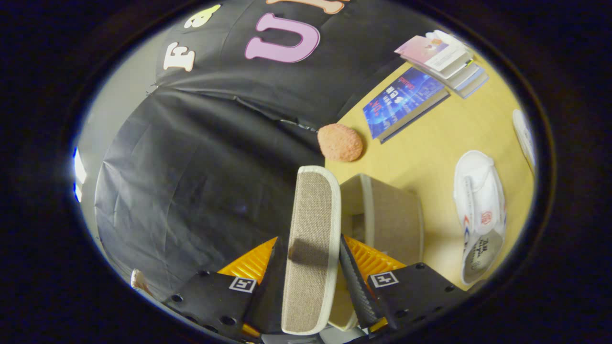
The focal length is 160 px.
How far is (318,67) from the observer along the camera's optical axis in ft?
1.501

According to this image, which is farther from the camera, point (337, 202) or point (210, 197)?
point (210, 197)

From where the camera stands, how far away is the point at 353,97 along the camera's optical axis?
571 millimetres

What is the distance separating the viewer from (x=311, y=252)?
0.119 m

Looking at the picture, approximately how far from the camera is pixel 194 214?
504 millimetres

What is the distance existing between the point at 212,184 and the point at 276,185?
28.8 cm

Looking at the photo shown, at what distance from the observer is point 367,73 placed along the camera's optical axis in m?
0.443

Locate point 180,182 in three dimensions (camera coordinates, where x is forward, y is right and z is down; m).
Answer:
(0.509, -0.556, 0.019)

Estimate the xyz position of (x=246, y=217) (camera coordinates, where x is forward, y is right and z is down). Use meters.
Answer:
(0.597, -0.261, 0.185)

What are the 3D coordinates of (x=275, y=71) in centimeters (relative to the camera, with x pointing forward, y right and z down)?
(48.5, -13.7, -49.7)

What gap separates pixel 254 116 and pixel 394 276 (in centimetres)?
81.5

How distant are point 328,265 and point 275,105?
0.743 metres

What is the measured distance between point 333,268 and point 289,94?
2.339 feet

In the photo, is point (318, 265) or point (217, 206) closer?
point (318, 265)

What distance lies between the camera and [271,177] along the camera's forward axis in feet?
2.250

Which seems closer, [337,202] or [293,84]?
[337,202]

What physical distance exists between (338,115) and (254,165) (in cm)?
47.2

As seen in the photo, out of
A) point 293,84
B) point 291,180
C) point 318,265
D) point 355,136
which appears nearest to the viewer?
point 318,265

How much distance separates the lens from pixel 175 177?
1.643 feet

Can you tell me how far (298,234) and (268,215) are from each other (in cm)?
54.7

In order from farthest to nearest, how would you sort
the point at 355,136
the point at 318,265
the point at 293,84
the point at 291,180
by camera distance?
the point at 291,180 → the point at 293,84 → the point at 355,136 → the point at 318,265

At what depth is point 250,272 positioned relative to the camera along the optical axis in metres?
0.077

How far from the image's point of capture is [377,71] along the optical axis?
0.421 m
